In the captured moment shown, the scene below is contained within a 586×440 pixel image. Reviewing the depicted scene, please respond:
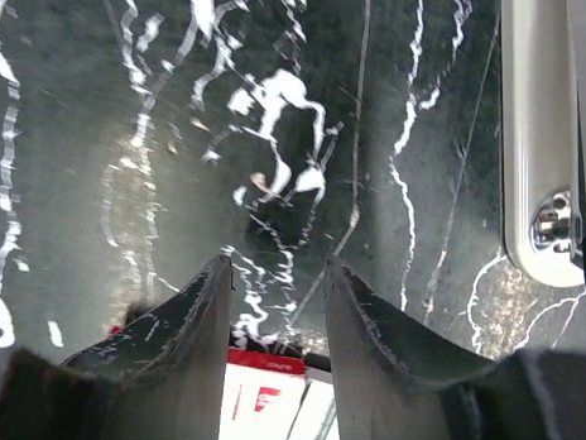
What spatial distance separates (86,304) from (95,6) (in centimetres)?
10.1

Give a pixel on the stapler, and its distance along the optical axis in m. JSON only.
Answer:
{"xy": [565, 89], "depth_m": 0.146}

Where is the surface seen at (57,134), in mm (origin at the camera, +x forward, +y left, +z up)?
(162, 78, 28)

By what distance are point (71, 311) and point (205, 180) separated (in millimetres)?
69

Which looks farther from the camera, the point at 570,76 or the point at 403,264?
the point at 403,264

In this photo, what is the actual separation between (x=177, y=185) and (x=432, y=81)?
0.296 ft

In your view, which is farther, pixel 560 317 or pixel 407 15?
pixel 560 317

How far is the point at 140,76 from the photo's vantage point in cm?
15.7

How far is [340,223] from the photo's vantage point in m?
0.169

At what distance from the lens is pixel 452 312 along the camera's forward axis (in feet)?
0.581

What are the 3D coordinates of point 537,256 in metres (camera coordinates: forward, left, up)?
(0.165, -0.081, -0.012)

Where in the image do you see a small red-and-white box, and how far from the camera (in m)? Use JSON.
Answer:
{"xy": [265, 405], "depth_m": 0.172}

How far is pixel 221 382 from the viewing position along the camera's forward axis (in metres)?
0.121

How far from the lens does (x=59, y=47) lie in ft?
0.508

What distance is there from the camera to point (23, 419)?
36 millimetres

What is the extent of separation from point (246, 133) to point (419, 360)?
106mm

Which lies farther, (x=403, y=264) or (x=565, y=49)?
(x=403, y=264)

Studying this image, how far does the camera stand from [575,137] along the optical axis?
139 mm

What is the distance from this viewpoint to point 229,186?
166 millimetres
